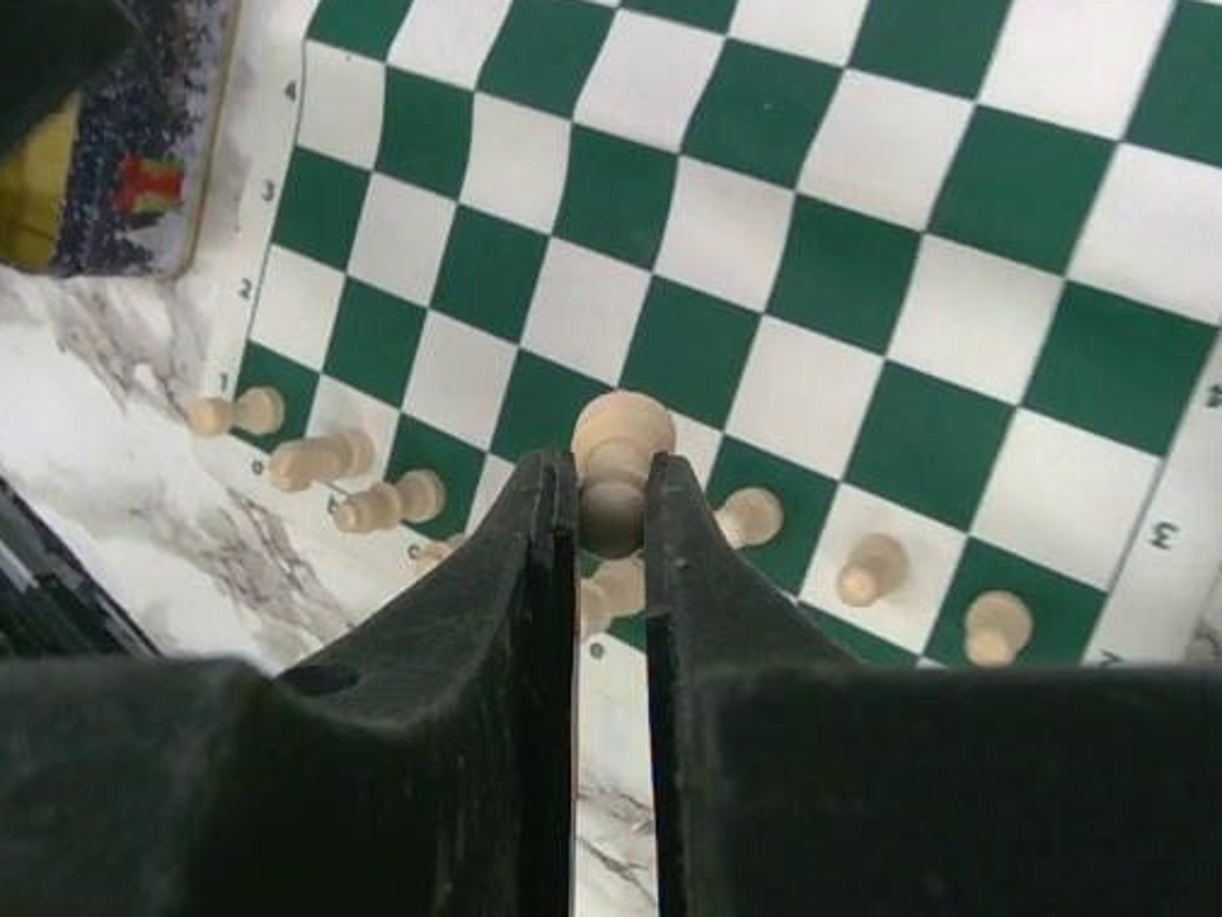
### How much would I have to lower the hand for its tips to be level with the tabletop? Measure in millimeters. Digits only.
156

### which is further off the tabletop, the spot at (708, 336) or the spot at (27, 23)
spot at (27, 23)

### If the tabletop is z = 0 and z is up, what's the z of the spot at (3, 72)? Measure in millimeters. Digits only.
184

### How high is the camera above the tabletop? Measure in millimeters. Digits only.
288

